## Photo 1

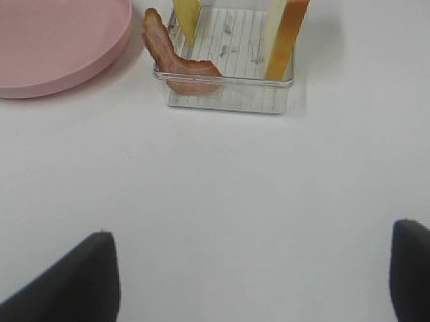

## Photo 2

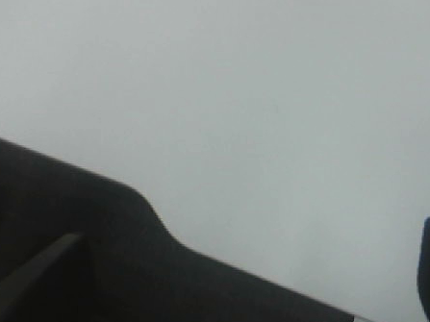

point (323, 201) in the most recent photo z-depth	0.33 metres
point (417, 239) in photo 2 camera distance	0.32 metres
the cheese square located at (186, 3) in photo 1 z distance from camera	0.52 metres
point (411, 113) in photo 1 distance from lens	0.47 metres
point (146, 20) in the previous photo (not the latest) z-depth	0.44 metres
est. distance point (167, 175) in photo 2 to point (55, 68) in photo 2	0.12 metres
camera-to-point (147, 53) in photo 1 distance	0.54 metres
